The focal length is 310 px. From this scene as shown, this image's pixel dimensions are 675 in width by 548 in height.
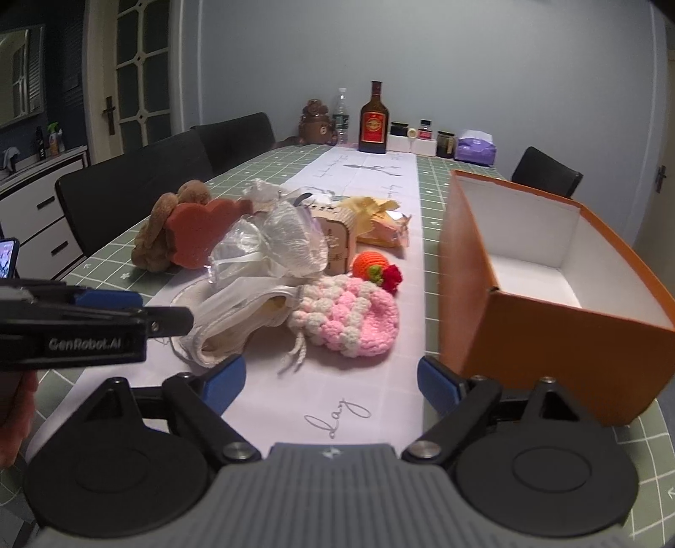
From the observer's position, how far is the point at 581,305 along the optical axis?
0.331m

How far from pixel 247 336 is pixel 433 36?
1211 millimetres

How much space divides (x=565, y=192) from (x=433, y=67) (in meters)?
0.698

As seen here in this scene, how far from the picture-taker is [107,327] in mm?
104

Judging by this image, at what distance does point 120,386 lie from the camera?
0.073 metres

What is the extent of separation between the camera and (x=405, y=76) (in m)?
0.969

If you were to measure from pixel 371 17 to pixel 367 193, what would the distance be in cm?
84.3

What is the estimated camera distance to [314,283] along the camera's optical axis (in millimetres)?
298

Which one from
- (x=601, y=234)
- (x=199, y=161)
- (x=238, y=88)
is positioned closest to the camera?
(x=601, y=234)

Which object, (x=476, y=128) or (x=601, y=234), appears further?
(x=476, y=128)

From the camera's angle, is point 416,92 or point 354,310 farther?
point 416,92

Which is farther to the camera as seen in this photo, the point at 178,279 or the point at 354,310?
the point at 178,279

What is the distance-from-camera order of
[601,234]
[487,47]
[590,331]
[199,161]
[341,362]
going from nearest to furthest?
[590,331]
[341,362]
[601,234]
[199,161]
[487,47]

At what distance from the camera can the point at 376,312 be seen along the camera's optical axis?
0.942 feet

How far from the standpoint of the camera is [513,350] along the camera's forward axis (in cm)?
16.7

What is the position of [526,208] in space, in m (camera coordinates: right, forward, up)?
(0.275, 0.381, 0.107)

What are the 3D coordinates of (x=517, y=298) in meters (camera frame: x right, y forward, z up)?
(0.100, 0.151, -0.008)

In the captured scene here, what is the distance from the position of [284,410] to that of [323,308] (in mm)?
91

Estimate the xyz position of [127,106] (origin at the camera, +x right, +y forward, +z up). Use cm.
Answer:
(-119.7, 134.0, 103.5)

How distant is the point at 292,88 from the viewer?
1079 mm

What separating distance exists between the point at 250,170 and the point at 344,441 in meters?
0.721

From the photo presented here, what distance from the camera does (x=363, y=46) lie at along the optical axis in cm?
93.4

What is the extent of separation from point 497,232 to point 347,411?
13.60 inches
